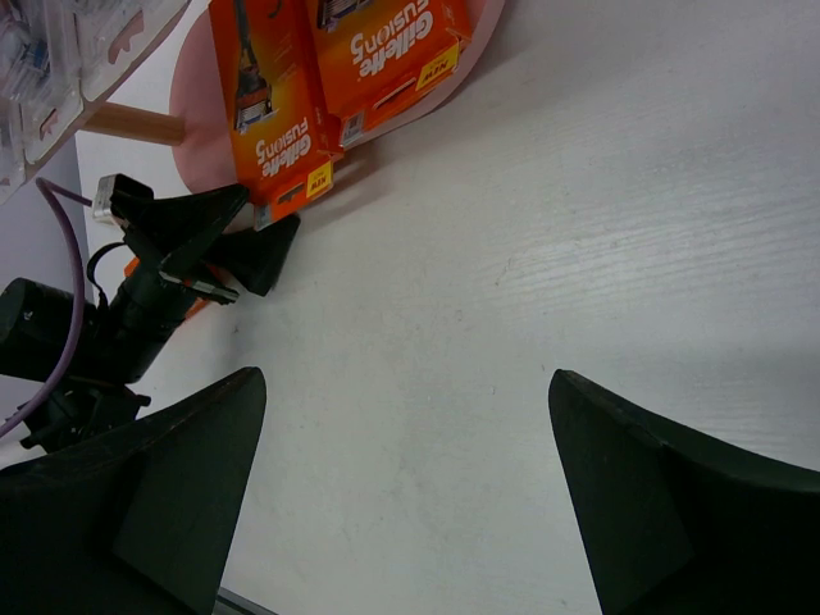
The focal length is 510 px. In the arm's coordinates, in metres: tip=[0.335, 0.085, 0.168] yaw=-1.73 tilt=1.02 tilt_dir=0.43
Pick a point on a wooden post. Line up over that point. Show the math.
Wooden post: pixel (118, 121)
Spot straight below the gripper: (606, 322)
Gap right in the picture ≈ -0.408 m
Gap up in the picture ≈ 0.161 m
Picture right, in the arm's axes = (cos(yaw), sin(yaw)) = (cos(-1.73), sin(-1.73)) = (-0.159, -0.987)
Picture up, in the arm's axes = (-sin(yaw), cos(yaw)) = (0.987, -0.159)
Move = gap right × picture right + gap up × picture up = -0.408 × (-0.159, -0.987) + 0.161 × (0.987, -0.159) = (0.224, 0.377) m
New position = tip + move = (0.335, 0.085) + (0.224, 0.377) = (0.559, 0.462) m
Distance to move = √(0.224² + 0.377²) = 0.439 m
Already lined up (within 0.02 m)? 0.439 ≥ 0.02, so no
